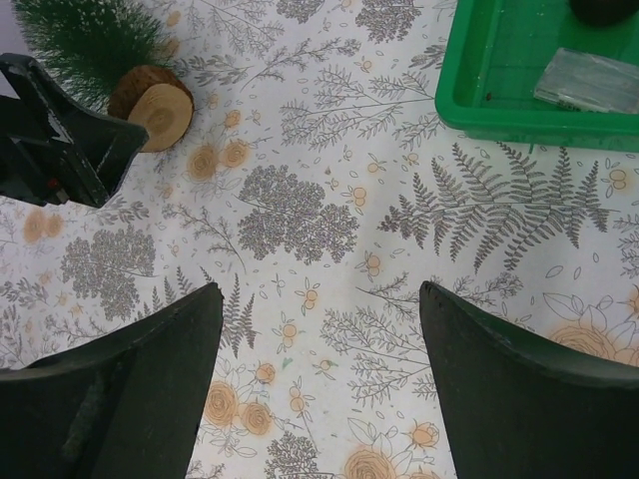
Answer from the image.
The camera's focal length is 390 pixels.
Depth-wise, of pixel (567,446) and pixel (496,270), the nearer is pixel (567,446).
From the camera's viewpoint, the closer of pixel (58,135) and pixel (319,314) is pixel (58,135).
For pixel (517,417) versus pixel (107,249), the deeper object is pixel (107,249).
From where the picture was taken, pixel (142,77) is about 36 centimetres away.
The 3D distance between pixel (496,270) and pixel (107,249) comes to 41 centimetres.
